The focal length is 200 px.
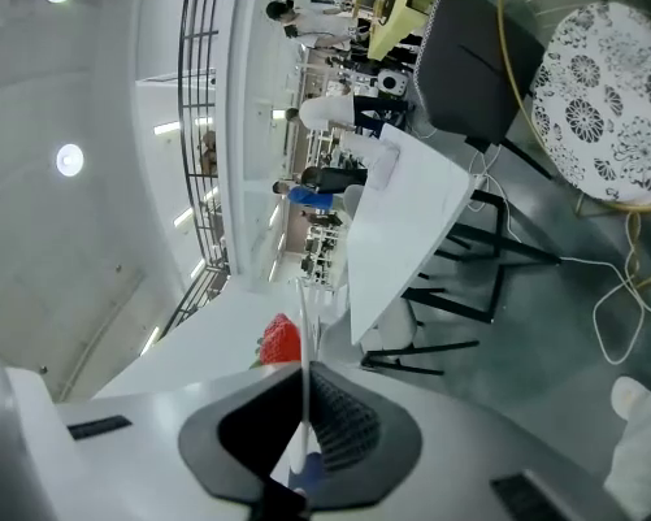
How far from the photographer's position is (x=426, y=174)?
44.4 cm

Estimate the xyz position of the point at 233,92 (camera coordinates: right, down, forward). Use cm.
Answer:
(-139.3, -268.2, 236.5)

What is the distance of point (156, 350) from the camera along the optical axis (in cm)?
163.9

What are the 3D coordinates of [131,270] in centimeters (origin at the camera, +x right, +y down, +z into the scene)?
(-541.0, 26.6, 403.7)

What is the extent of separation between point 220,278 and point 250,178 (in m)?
2.932

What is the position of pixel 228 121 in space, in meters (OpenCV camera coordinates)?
(-1.550, -2.312, 2.617)

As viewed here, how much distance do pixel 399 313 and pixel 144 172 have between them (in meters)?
5.380

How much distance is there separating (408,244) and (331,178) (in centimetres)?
137.3

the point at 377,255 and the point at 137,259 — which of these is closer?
the point at 377,255

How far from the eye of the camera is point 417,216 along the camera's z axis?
0.470 m

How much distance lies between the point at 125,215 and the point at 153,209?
0.793 m

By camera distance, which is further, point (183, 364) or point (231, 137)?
point (231, 137)

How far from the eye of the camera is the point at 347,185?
5.772 ft

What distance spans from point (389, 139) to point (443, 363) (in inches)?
53.05

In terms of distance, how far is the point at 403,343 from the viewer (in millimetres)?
948

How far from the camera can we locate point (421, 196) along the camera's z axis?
0.459 metres

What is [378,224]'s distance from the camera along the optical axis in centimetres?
74.8

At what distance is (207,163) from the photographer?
3368 millimetres

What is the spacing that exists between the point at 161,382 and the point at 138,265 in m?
5.028

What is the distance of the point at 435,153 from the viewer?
0.406 metres

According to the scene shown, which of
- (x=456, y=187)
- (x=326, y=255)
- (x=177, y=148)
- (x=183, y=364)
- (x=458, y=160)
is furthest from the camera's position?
(x=326, y=255)

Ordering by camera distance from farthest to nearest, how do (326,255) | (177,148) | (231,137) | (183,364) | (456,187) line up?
(326,255), (177,148), (231,137), (183,364), (456,187)

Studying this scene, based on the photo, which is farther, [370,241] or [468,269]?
[468,269]
